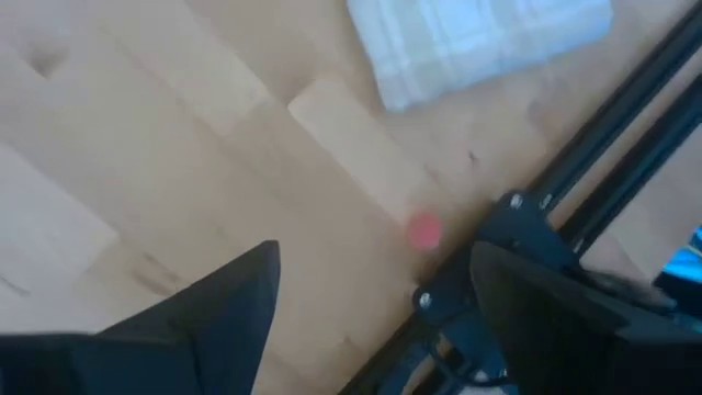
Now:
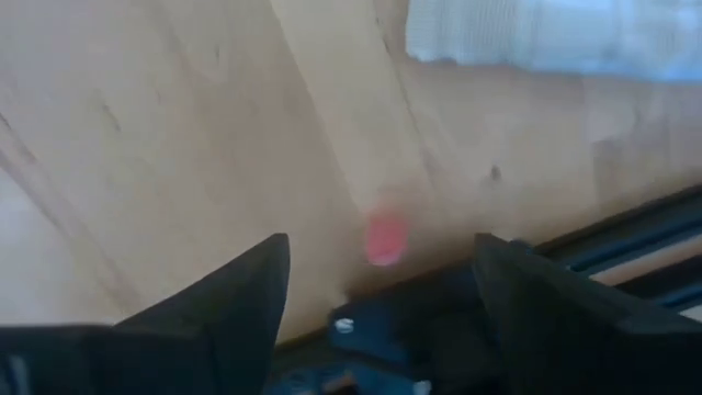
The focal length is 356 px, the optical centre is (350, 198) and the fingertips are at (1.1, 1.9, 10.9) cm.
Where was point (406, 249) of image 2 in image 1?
[440, 233]
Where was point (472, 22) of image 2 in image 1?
[419, 76]
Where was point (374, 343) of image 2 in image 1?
[452, 307]
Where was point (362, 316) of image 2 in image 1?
[435, 289]
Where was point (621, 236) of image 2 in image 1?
[574, 156]
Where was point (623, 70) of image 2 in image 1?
[516, 65]
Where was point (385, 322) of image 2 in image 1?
[453, 283]
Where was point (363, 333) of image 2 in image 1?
[441, 302]
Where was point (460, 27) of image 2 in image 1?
[414, 81]
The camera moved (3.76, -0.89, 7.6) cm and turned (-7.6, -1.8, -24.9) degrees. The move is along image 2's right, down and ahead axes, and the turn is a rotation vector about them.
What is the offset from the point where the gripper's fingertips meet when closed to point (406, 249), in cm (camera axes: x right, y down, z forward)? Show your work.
In image 1: (440, 233)
Lens distortion: small
Without the rotation = (440, 233) rotated by (7.6, 1.8, 24.9) degrees = (438, 224)
Disparity in x = 438 - 406 = 32 px
Pixels from centre = 438 - 350 = 88 px
Depth = (focal length · move right - pixels from centre · move ahead) / disparity = (356 · 3.76 - 88 · 7.6) / 32 = (1338.56 - 668.8) / 32 = 669.76 / 32 = 20.9 cm
Right of the camera = (x - centre x) · depth / focal length = (406 - 350) · 20.9 / 356 = 3.3 cm
Down from the camera = (y - centre y) · depth / focal length = (249 - 198) · 20.9 / 356 = 3.0 cm
From the fingertips = (right, down, depth) - fingertips = (3.3, 3.0, 20.9) - (1.1, 1.9, 10.9) = (2.2, 1.1, 10.0) cm
Between the fingers? no
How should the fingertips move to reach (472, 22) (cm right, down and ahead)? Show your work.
In image 1: (419, 76)
Lens distortion: small
Without the rotation = (419, 76) rotated by (7.6, 1.8, 24.9) degrees = (492, 67)
Disparity in y = 67 - 22 = 45 px
Pixels from centre = 67 - 198 = -131 px
Depth = (focal length · move down - pixels from centre · move ahead) / disparity = (356 · (-0.89) - (-131) · 7.6) / 45 = (-316.84 - (-995.6)) / 45 = 678.76 / 45 = 15.1 cm
Right of the camera = (x - centre x) · depth / focal length = (472 - 350) · 15.1 / 356 = 5.2 cm
Down from the camera = (y - centre y) · depth / focal length = (22 - 198) · 15.1 / 356 = -7.5 cm
From the fingertips = (right, down, depth) - fingertips = (5.2, -7.5, 15.1) - (1.1, 1.9, 10.9) = (4.1, -9.4, 4.2) cm
Between the fingers? no
